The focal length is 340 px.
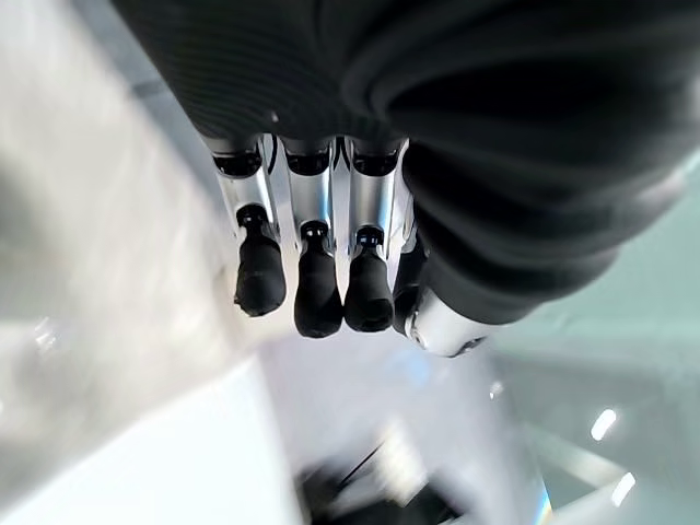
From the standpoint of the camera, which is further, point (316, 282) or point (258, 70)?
point (316, 282)

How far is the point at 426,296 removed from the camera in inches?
4.26

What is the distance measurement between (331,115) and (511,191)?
3.8cm

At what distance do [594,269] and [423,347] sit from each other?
7.0cm

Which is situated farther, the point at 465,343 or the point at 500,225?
the point at 465,343

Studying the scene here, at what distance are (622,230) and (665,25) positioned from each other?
0.103 ft

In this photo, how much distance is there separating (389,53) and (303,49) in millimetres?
15

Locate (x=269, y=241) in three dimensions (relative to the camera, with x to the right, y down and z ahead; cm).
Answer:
(-3.4, -1.7, 13.4)

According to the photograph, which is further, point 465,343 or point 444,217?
point 465,343

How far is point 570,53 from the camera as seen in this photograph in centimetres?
4.1

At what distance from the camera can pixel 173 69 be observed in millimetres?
66

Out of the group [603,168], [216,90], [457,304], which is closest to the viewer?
[603,168]

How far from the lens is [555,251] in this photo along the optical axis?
2.52 inches

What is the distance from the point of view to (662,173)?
5.1 cm

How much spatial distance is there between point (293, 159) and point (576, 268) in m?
0.094

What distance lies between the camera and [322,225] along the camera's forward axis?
0.476ft

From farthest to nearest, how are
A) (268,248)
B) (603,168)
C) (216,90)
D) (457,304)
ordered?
(268,248)
(457,304)
(216,90)
(603,168)

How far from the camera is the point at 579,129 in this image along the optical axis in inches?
1.78

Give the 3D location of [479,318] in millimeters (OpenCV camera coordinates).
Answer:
(35, 10, 98)

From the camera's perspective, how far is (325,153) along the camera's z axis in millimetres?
122

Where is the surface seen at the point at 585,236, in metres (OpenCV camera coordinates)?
(0.040, -0.008, 0.061)

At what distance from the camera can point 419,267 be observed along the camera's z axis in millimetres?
129

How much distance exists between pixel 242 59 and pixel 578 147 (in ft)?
0.180
